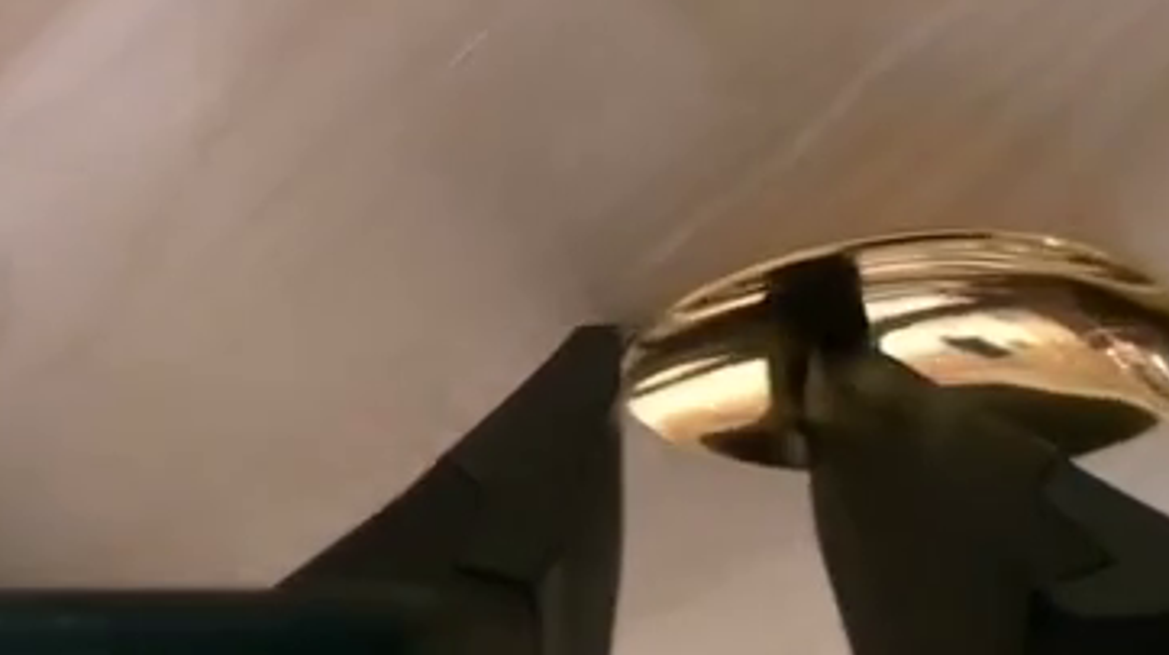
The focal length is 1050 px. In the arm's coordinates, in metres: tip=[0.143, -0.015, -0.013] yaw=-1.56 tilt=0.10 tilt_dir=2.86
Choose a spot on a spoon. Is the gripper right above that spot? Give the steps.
Spoon: at (993, 333)
Going straight down, the gripper lands at: (708, 380)
Gap right in the picture: about 0.025 m
Gap up in the picture: about 0.011 m
Picture right, in the arm's axes = (cos(yaw), sin(yaw)) = (cos(-1.56), sin(-1.56)) = (0.011, -1.000)
Picture up, in the arm's axes = (-sin(yaw), cos(yaw)) = (1.000, 0.011)
Move = gap right * picture right + gap up * picture up = 0.025 * (0.011, -1.000) + 0.011 * (1.000, 0.011) = (0.011, -0.025) m
New position = tip + move = (0.143, -0.015) + (0.011, -0.025) = (0.154, -0.040) m
Distance to move = sqrt(0.011^2 + (-0.025)^2) = 0.027 m
Lined up (within 0.02 m)? 0.027 >= 0.02, so no
